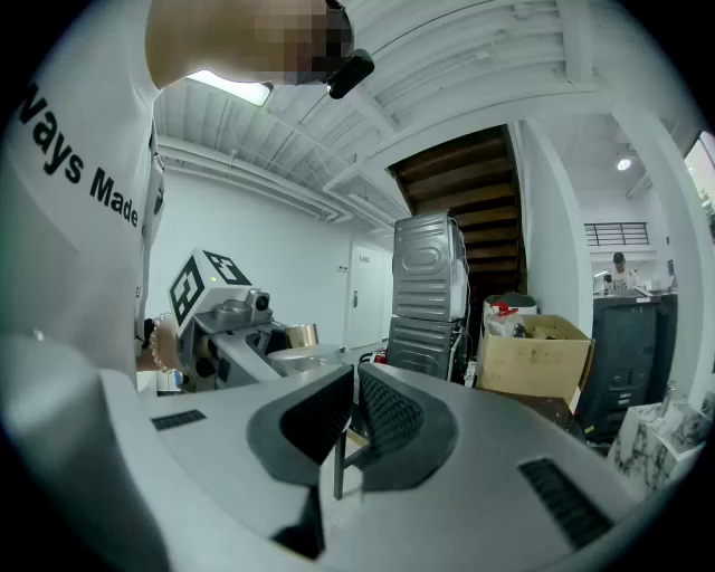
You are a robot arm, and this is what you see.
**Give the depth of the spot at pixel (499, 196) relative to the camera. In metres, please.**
Depth: 1.35 m.

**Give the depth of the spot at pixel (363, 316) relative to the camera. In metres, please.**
Depth: 3.29 m.

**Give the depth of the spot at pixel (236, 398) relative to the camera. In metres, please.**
Depth: 0.05 m.

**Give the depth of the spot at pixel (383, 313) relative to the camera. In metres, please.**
Depth: 3.72 m.

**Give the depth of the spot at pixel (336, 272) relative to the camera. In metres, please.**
Depth: 2.88 m.

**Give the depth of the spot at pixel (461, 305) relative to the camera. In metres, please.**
Depth: 1.14 m.

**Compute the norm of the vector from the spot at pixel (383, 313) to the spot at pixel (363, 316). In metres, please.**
Best guess: 0.64 m.

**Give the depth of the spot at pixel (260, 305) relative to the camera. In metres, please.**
Looks like 0.18 m.

